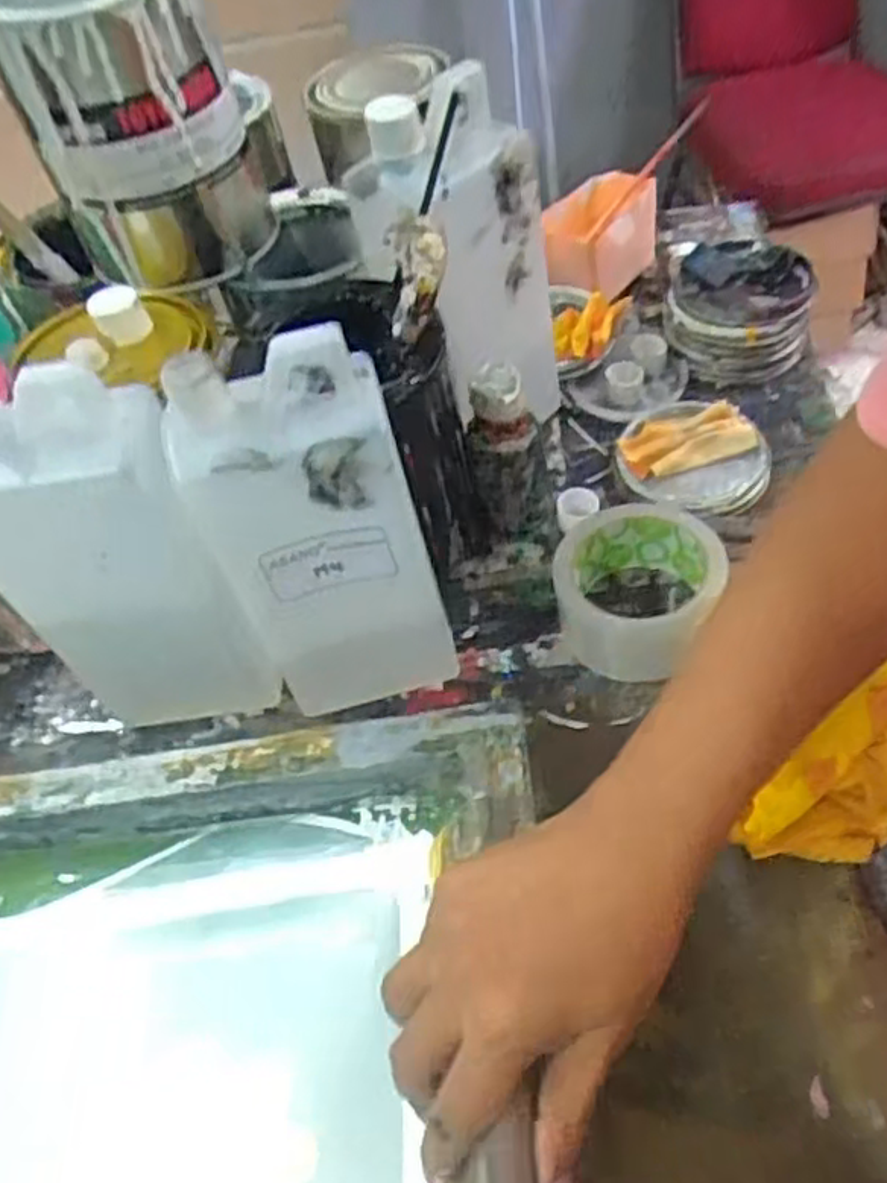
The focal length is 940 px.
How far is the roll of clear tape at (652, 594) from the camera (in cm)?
54.7
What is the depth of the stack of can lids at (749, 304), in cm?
69.9
